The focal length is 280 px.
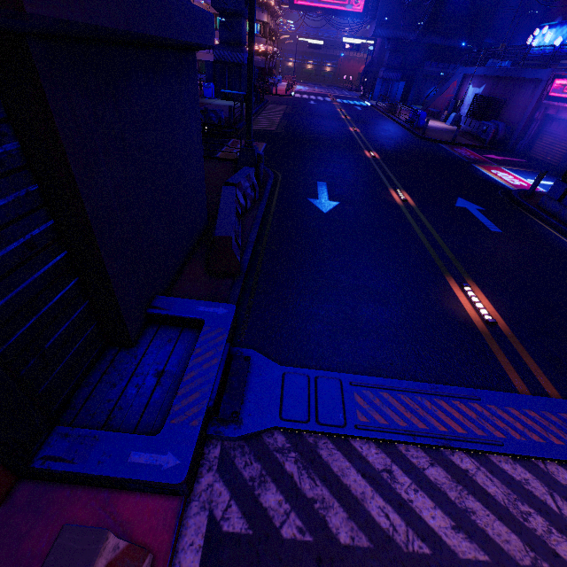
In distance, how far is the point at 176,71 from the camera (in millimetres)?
4363

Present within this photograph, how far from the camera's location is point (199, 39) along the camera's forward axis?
4395 mm

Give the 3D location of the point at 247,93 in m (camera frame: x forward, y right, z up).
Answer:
(9.31, -1.18, 6.24)

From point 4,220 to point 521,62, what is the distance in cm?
3187

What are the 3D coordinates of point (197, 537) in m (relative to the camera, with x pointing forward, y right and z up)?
(2.70, -0.82, -2.42)

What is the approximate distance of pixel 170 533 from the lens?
2.60 metres

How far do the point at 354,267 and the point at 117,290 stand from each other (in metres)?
4.90

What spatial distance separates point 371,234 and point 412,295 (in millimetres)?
2649

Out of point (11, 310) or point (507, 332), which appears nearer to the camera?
point (11, 310)

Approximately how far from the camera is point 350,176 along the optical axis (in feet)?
39.8

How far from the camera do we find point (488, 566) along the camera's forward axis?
2746 mm

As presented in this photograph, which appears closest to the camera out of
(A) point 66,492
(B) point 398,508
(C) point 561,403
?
(A) point 66,492

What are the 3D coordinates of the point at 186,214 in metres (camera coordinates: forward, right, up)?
(5.52, -1.89, 1.34)

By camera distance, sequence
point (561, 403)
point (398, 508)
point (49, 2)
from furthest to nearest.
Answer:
point (561, 403)
point (398, 508)
point (49, 2)

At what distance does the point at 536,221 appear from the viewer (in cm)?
1020

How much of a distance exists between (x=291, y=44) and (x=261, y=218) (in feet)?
286

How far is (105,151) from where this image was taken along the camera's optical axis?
2969mm

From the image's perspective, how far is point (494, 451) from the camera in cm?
354

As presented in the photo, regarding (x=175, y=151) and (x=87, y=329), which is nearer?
(x=87, y=329)

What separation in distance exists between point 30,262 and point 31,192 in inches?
25.1

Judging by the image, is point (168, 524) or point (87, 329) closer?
point (168, 524)

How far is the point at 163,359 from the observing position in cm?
395

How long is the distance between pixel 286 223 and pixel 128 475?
6604 mm
